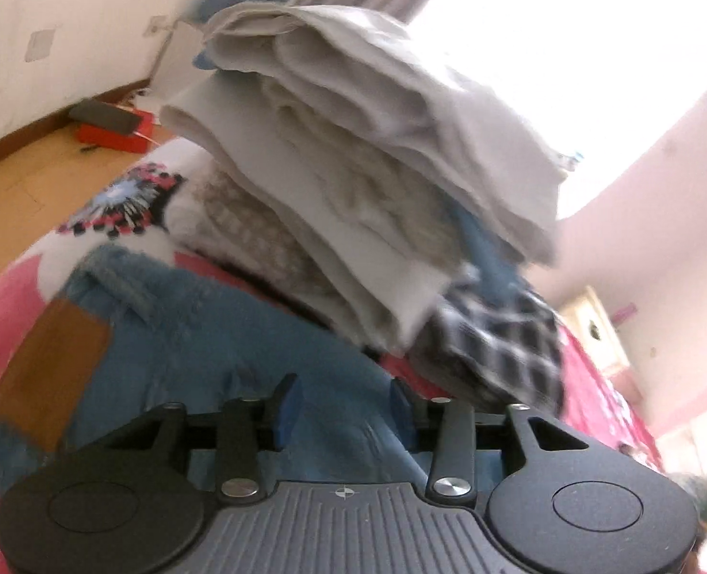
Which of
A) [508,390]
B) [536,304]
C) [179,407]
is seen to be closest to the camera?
[179,407]

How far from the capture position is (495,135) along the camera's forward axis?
166 millimetres

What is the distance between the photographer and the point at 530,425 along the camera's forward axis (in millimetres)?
81

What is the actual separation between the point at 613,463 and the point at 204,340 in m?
0.182

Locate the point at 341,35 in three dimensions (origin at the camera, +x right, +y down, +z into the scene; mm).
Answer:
(-5, -102, 119)

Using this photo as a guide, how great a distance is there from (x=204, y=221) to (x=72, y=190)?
0.796 metres

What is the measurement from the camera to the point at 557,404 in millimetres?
374

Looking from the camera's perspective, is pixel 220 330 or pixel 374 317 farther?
pixel 374 317

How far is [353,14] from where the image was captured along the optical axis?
0.135 metres

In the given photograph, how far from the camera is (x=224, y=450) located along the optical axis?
7.0 cm

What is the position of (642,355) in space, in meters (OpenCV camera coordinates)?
(1.545, 0.349, 1.423)

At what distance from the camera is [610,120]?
1595 millimetres

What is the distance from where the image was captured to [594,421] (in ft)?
2.172

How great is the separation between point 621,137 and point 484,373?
196.7 cm

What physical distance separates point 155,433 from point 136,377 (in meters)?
0.087

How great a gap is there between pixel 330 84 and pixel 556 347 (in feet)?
1.456

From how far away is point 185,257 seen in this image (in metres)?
0.243

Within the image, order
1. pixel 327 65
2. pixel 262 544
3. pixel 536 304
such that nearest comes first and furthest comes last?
1. pixel 262 544
2. pixel 327 65
3. pixel 536 304

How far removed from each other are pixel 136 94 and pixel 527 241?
4.722 ft

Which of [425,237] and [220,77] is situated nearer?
[220,77]

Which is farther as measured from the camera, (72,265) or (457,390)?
(457,390)

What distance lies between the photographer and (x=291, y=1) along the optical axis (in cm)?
101.6

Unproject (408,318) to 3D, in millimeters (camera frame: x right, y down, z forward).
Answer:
(37, 21, 241)
